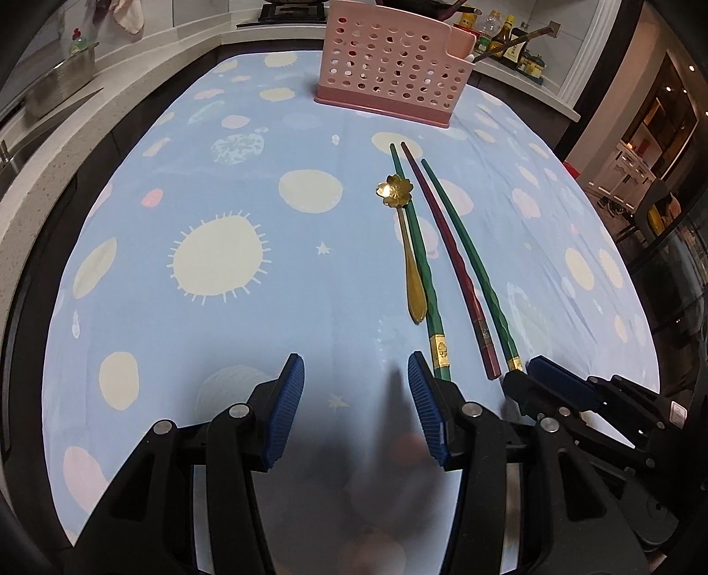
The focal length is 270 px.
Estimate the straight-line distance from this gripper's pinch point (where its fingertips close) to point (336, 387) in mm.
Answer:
19

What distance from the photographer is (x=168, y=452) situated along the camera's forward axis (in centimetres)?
5.4

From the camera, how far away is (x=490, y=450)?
0.185 ft

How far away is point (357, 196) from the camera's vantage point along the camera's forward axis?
0.202 metres

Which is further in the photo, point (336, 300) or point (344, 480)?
point (336, 300)

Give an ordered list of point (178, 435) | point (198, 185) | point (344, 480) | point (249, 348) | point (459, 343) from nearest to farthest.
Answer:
point (178, 435) → point (344, 480) → point (249, 348) → point (459, 343) → point (198, 185)

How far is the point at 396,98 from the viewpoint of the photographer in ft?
0.910

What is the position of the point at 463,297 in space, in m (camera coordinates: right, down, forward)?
(0.073, 0.007, 0.173)

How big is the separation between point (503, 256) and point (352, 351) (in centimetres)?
15.0

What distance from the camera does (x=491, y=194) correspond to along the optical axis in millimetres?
242

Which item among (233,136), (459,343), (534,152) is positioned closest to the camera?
(459,343)

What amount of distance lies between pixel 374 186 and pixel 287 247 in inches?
3.65

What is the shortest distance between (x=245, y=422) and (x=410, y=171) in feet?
0.770

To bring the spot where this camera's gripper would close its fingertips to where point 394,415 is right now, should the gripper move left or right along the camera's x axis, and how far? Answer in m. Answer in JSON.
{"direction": "right", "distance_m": 0.021}

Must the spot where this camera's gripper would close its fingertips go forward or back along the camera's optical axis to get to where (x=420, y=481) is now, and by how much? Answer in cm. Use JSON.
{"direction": "back", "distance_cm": 1.9}

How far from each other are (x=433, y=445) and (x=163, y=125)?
1.259 feet

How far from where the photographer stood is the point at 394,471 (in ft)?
0.373

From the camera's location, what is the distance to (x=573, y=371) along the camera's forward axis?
15.7 centimetres

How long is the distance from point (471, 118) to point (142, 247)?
46.7cm

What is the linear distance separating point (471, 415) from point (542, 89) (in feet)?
4.210

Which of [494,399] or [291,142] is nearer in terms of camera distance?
[494,399]

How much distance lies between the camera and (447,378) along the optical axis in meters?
0.141

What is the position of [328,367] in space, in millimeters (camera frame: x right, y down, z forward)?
(-13, 42, 137)

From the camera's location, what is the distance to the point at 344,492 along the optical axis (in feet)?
0.344

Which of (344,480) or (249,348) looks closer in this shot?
(344,480)

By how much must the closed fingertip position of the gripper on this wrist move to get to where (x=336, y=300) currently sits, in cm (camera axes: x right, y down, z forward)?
(-1.0, -2.7, 2.6)

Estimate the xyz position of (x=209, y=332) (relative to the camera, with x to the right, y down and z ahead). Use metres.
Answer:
(-0.080, 0.025, 0.133)
